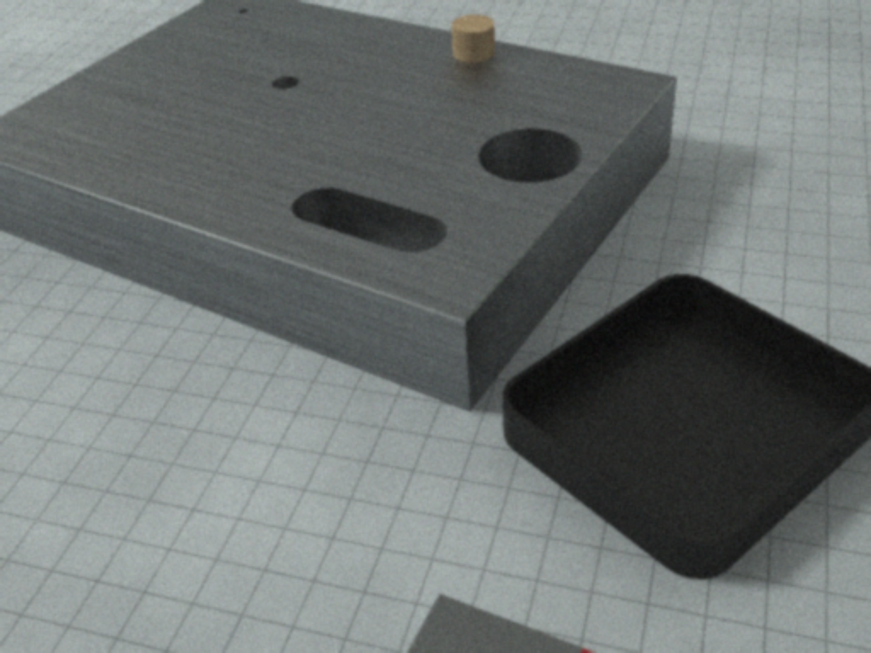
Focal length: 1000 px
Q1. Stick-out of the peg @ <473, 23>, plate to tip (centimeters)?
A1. approximately 1 centimeter

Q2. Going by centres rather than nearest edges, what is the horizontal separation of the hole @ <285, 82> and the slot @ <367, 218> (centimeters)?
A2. approximately 9 centimeters

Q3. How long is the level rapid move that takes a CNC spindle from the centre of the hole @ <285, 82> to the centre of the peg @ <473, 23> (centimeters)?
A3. approximately 7 centimeters

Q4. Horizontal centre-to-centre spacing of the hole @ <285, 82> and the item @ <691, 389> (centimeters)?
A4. approximately 18 centimeters

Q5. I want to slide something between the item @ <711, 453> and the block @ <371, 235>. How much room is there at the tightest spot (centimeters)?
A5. approximately 1 centimeter

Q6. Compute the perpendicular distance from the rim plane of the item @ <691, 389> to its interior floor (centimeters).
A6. approximately 1 centimeter

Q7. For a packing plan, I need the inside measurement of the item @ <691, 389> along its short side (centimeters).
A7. approximately 7 centimeters

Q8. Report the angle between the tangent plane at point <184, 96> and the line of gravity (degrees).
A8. approximately 90°

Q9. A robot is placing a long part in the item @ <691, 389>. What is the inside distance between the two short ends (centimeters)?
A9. approximately 7 centimeters

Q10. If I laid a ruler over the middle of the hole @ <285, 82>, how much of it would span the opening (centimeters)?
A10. approximately 1 centimeter

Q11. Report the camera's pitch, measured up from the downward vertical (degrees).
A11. approximately 49°

